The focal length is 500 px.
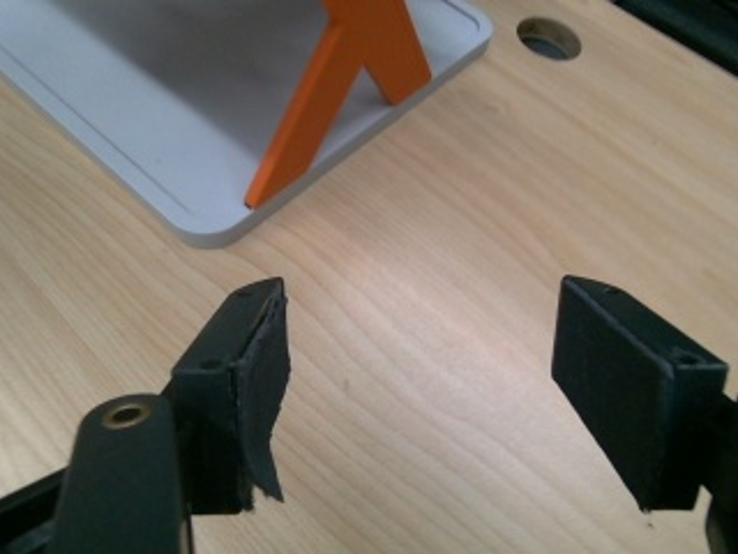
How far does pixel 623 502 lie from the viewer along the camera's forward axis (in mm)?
210

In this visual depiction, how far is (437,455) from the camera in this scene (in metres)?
0.209

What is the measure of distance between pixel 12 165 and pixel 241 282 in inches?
5.17

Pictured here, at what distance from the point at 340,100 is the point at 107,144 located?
0.119 meters

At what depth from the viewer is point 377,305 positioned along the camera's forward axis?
0.786 ft

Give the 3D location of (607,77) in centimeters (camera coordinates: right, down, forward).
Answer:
(16.9, -14.2, 35.0)

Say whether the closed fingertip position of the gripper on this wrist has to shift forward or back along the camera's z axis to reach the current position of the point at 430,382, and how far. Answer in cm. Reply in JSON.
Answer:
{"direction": "forward", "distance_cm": 11.2}

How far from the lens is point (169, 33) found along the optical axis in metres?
0.299

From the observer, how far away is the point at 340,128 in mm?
275

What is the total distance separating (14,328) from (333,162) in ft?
0.544

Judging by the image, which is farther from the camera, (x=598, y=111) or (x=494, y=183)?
(x=598, y=111)

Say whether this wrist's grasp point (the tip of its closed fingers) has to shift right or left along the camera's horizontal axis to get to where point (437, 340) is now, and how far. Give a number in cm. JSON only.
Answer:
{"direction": "right", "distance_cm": 2.1}

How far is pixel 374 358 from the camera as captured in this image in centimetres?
22.7

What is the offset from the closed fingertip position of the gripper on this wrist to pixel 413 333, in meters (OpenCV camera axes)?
(0.010, 0.020, 0.123)

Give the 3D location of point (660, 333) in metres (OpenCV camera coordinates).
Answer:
(0.045, 0.009, 0.076)

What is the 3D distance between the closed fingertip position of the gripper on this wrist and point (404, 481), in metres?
0.119

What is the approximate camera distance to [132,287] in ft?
0.746

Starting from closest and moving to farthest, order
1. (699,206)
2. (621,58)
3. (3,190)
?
(3,190) → (699,206) → (621,58)

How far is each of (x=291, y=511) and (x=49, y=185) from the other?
0.633ft

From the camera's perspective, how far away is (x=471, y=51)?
0.328 meters

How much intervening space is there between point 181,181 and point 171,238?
0.094ft

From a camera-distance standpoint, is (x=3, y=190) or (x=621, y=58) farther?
(x=621, y=58)

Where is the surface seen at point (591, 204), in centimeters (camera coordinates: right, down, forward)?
(13.0, -4.2, 29.0)

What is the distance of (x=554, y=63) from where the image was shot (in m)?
0.349

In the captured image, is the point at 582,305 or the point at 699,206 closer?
the point at 582,305

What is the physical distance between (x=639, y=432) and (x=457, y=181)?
0.224 m

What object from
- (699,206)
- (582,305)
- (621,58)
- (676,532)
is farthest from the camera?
(621,58)
